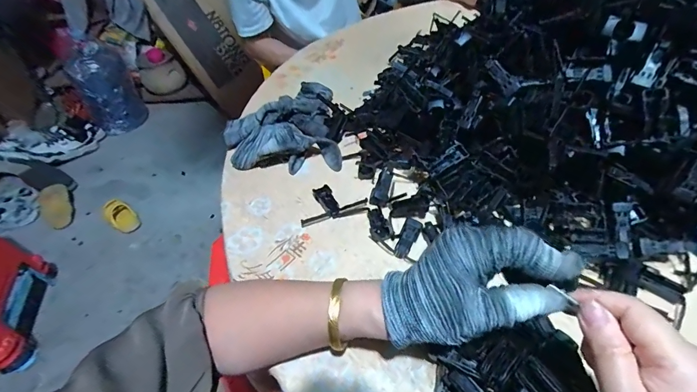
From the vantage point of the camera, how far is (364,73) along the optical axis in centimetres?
70.4

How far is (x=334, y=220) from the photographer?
1.400 feet

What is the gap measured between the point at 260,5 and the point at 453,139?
0.97 metres

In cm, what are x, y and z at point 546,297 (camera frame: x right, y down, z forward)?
(12.1, 6.2, 21.7)

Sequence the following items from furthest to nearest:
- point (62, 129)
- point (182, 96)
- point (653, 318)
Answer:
point (182, 96) → point (62, 129) → point (653, 318)

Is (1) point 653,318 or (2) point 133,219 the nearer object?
(1) point 653,318

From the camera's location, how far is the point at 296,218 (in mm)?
431

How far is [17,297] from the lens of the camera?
48.21 inches

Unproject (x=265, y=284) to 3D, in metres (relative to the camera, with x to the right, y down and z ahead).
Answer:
(-0.072, 0.076, 0.304)

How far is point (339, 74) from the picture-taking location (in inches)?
27.89

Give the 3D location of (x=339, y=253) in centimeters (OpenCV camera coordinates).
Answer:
(-1.0, 6.4, 39.7)

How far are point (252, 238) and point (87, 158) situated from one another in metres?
2.26

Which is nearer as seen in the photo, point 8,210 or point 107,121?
point 8,210

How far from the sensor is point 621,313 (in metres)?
0.20

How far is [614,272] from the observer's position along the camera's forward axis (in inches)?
13.52

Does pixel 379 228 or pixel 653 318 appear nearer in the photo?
pixel 653 318

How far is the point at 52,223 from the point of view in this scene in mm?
1683

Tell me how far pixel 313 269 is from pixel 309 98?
1.107 feet

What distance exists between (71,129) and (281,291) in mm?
2303

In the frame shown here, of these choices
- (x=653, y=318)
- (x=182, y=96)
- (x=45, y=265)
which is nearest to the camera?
(x=653, y=318)

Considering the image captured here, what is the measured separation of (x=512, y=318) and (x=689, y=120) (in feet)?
0.97

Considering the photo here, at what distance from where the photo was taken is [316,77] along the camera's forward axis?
69.8 cm

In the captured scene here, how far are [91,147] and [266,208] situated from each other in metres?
2.16
